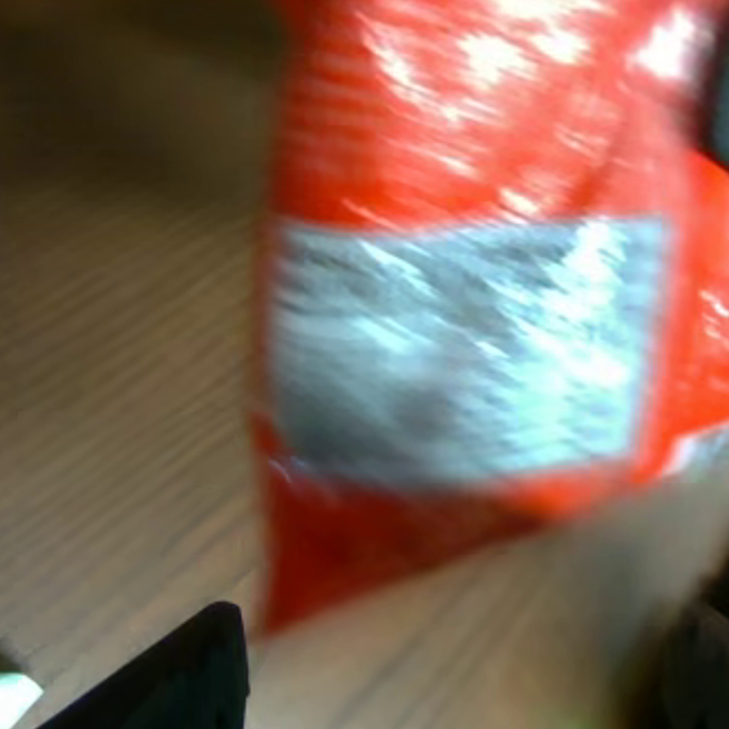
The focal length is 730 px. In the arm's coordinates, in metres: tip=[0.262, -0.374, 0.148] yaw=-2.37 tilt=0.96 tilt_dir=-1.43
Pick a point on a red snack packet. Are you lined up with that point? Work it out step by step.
Red snack packet: pixel (553, 309)
Spot straight below the gripper: (103, 602)
Gap right in the image ~ -0.010 m (as if seen from straight overhead; perspective puts the point's pixel right of the landing spot)
Gap up in the image ~ 0.036 m
Image right, in the arm's axes = (cos(yaw), sin(yaw)) = (cos(-2.37), sin(-2.37)) = (-0.717, -0.697)
Image up, in the arm's axes = (-sin(yaw), cos(yaw)) = (0.697, -0.717)
Move = gap right * image right + gap up * image up = -0.010 * (-0.717, -0.697) + 0.036 * (0.697, -0.717) = (0.032, -0.019) m
New position = tip + move = (0.262, -0.374) + (0.032, -0.019) = (0.294, -0.393) m
Distance to move = sqrt(0.032**2 + (-0.019)**2) = 0.037 m
Lined up (within 0.02 m)? 0.037 >= 0.02, so no
